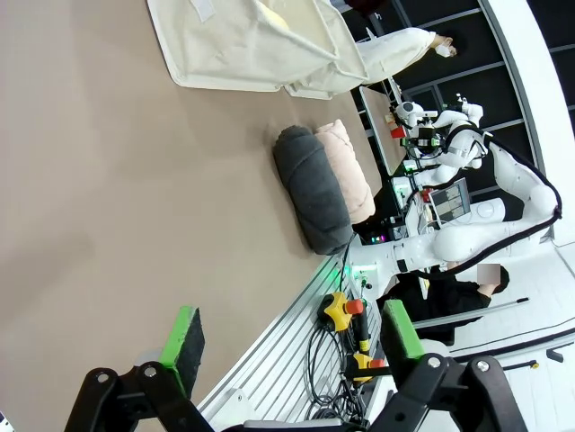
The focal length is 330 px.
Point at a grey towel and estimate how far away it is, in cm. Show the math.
Position in the image: (310, 190)
Edge pixels: (291, 199), (337, 180)
Span in the image = sqrt((337 - 291)^2 + (199 - 180)^2) = 50 px
True span ≈ 8.0 cm
Depth = focal length * true span / span in the image = 330 * 8.0 / 50 = 52.8 cm
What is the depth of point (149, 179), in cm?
29.2
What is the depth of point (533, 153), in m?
3.343
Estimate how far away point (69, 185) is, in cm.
21.8
